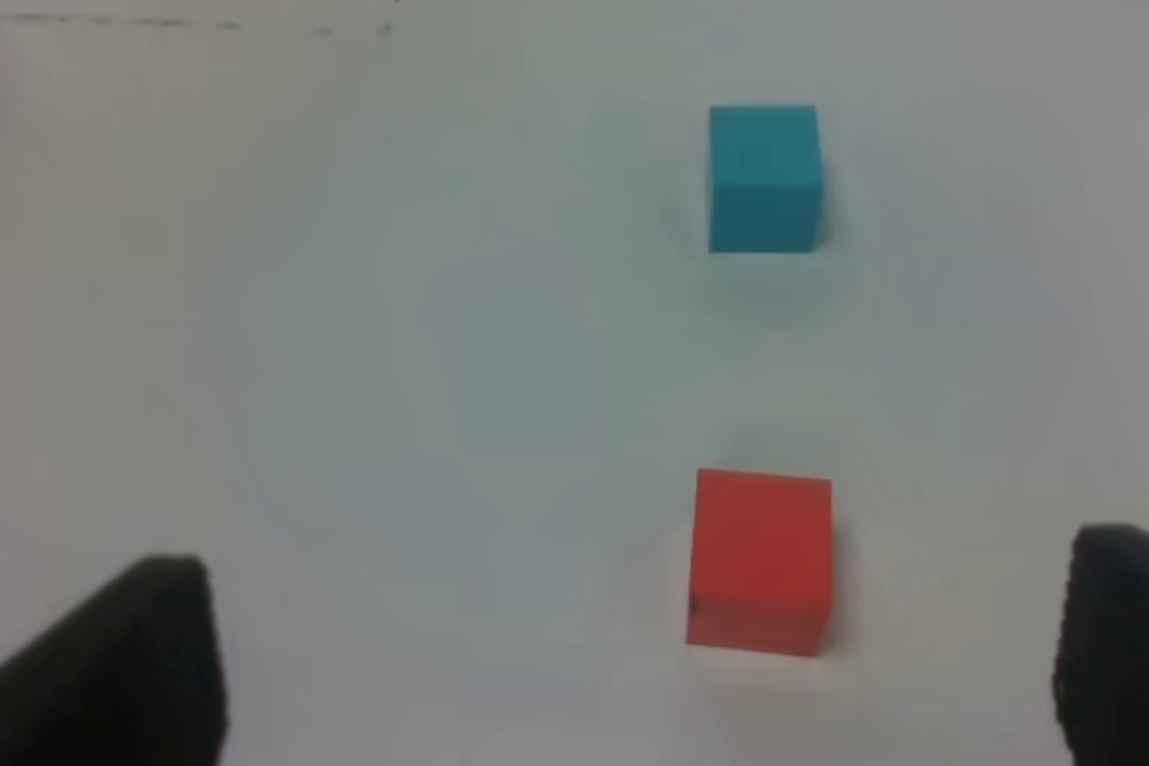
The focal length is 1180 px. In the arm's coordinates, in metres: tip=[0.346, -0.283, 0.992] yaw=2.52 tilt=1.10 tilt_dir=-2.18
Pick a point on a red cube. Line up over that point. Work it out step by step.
Red cube: pixel (761, 562)
Going straight down, the gripper lands: below the picture
Gap right in the picture ≈ 0.050 m
Gap up in the picture ≈ 0.104 m
Picture right, in the arm's axes = (cos(yaw), sin(yaw)) = (cos(2.52), sin(2.52)) = (-0.813, 0.582)
Picture up, in the arm's axes = (-sin(yaw), cos(yaw)) = (-0.582, -0.813)
Move = gap right × picture right + gap up × picture up = 0.050 × (-0.813, 0.582) + 0.104 × (-0.582, -0.813) = (-0.101, -0.055) m
Target = tip + move = (0.346, -0.283) + (-0.101, -0.055) = (0.245, -0.338) m
Distance to move = √((-0.101)² + (-0.055)²) = 0.115 m
Already lined up (within 0.02 m)? 0.115 ≥ 0.02, so no
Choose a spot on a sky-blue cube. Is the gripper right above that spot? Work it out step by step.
Sky-blue cube: pixel (761, 180)
Going straight down, the gripper lands: below the picture
Gap right in the picture ≈ 0.066 m
Gap up in the picture ≈ 0.251 m
Picture right, in the arm's axes = (cos(yaw), sin(yaw)) = (cos(2.52), sin(2.52)) = (-0.813, 0.582)
Picture up, in the arm's axes = (-sin(yaw), cos(yaw)) = (-0.582, -0.813)
Move = gap right × picture right + gap up × picture up = 0.066 × (-0.813, 0.582) + 0.251 × (-0.582, -0.813) = (-0.200, -0.166) m
Target = tip + move = (0.346, -0.283) + (-0.200, -0.166) = (0.146, -0.449) m
Distance to move = √((-0.200)² + (-0.166)²) = 0.260 m
Lined up (within 0.02 m)? 0.260 ≥ 0.02, so no
